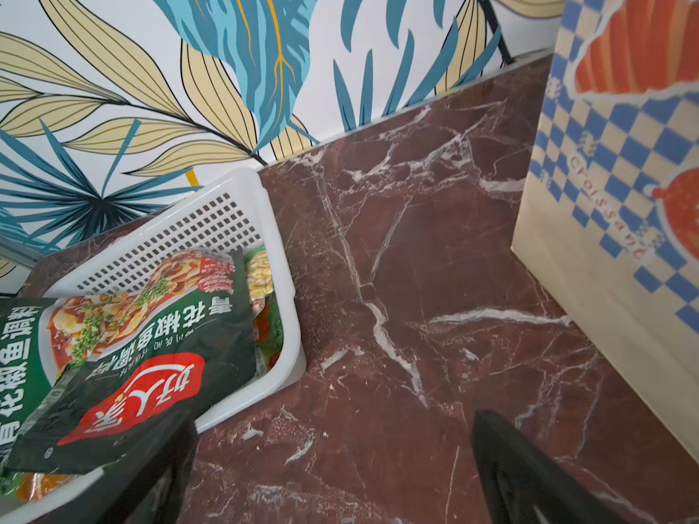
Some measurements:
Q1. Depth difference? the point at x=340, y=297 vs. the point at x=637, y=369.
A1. 136 millimetres

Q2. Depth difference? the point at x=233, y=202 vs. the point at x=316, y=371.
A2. 61 millimetres

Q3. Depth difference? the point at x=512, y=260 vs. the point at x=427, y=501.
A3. 70 millimetres

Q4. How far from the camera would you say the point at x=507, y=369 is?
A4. 267 millimetres

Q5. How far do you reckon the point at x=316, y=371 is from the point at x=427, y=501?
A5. 142 millimetres

